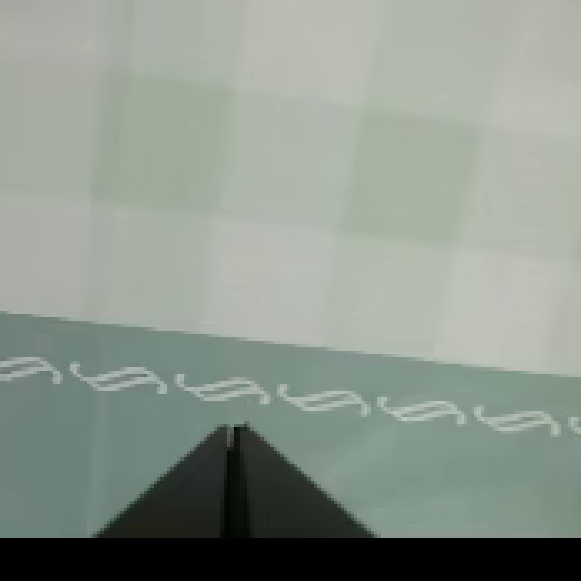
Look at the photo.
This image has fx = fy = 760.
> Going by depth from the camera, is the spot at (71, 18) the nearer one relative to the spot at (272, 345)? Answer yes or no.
yes
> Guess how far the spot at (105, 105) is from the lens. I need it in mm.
232 mm
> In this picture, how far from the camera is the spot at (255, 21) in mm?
231 mm
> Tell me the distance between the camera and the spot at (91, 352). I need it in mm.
258 mm
